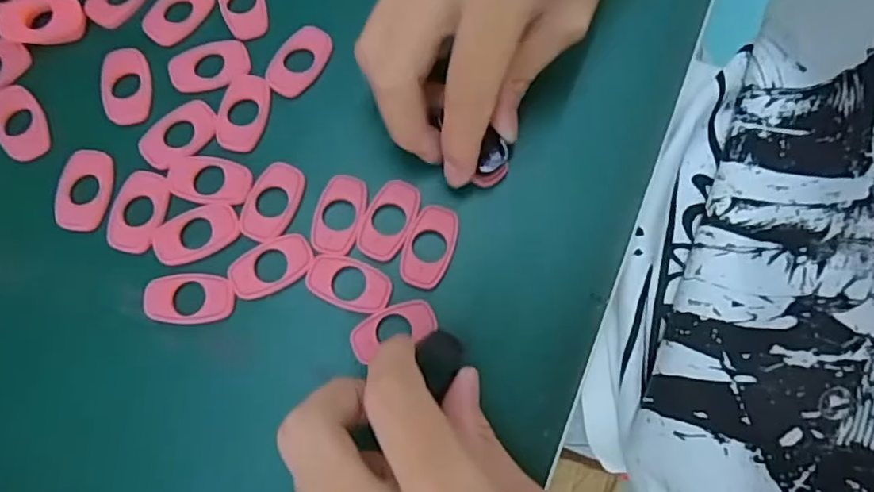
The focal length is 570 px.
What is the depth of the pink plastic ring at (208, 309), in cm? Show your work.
Edges: (143, 299), (235, 299)
True size ≈ 3.4 cm
Size in pixels = 235 - 143 = 92 px
Depth = focal length · true size / size in pixels = 570 · 3.4 / 92 = 21.1 cm
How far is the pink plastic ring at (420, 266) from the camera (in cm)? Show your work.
Edges: (446, 208), (413, 286)
True size ≈ 3.3 cm
Size in pixels = √((446 - 413)² + (286 - 208)²) = 85 px
Depth = focal length · true size / size in pixels = 570 · 3.3 / 85 = 22.1 cm
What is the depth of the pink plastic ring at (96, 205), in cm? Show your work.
Edges: (94, 150), (76, 231)
True size ≈ 3.2 cm
Size in pixels = √((94 - 76)² + (231 - 150)²) = 83 px
Depth = focal length · true size / size in pixels = 570 · 3.2 / 83 = 22.0 cm
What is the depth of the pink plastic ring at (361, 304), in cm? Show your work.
Edges: (309, 270), (389, 301)
True size ≈ 3.2 cm
Size in pixels = √((389 - 309)² + (301 - 270)²) = 86 px
Depth = focal length · true size / size in pixels = 570 · 3.2 / 86 = 21.2 cm
